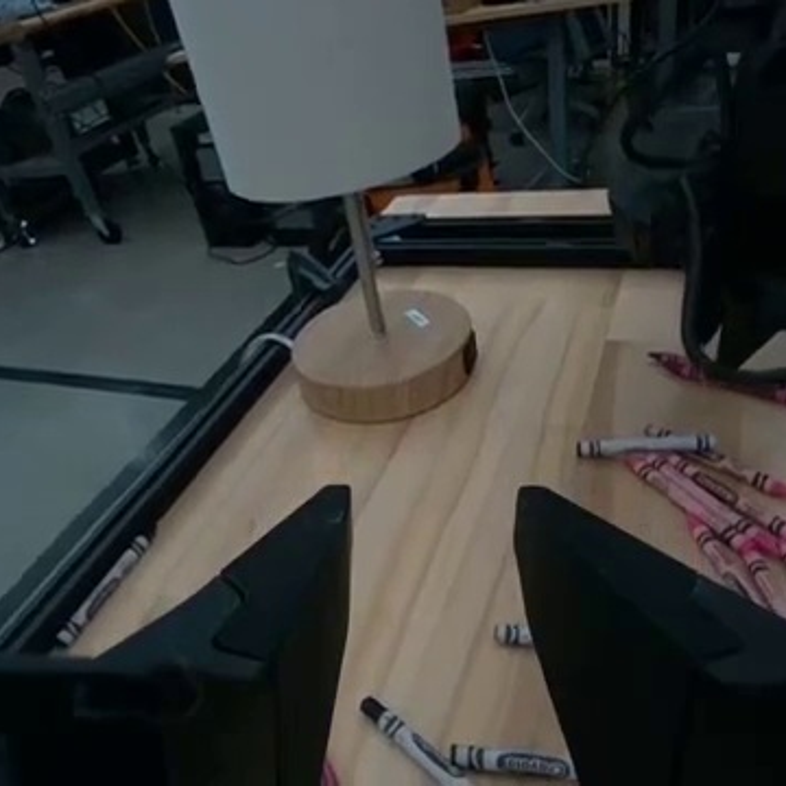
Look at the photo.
### Am I, at my fingertips, closer than 500 mm to the silvery-grey paper-wrapped crayon at [73, 629]?
yep

